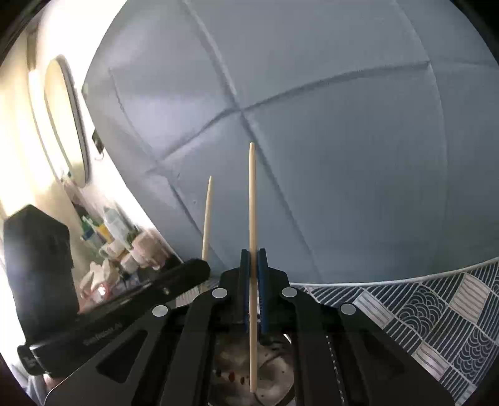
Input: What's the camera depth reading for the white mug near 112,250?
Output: Around 61.4 centimetres.
